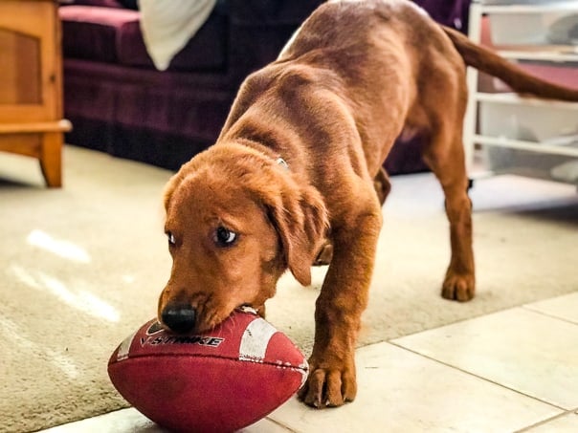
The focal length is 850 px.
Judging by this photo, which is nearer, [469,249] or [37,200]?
[469,249]

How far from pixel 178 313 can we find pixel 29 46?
2455mm

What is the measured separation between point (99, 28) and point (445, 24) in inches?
67.2

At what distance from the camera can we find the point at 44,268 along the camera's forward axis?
2283mm

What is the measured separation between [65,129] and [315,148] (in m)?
2.11

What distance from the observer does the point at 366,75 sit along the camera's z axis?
75.3 inches

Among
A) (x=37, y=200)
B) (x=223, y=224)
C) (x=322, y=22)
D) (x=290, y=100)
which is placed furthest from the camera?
(x=37, y=200)

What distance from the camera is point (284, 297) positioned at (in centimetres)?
209

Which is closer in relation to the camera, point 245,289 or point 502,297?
point 245,289

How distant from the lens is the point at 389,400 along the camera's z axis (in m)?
1.51

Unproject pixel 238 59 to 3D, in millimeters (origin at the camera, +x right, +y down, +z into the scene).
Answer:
(-208, -649, 3516)

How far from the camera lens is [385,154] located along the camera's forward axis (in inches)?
79.9

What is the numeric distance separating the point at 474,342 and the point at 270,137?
0.66m

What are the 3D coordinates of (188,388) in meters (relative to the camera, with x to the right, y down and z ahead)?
(-0.15, 0.25, 1.24)

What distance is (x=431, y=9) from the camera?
12.4 feet

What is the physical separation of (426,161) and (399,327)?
0.53 metres

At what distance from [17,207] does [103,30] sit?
56.8 inches

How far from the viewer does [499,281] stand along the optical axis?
2311 mm

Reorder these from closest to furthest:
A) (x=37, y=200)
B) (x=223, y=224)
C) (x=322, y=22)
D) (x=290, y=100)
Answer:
(x=223, y=224) → (x=290, y=100) → (x=322, y=22) → (x=37, y=200)

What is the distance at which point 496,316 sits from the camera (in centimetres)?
201

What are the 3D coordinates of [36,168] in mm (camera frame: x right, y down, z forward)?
(-1188, -225, 4004)

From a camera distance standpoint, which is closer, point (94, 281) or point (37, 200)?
point (94, 281)

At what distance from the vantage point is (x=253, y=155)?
1.45 metres
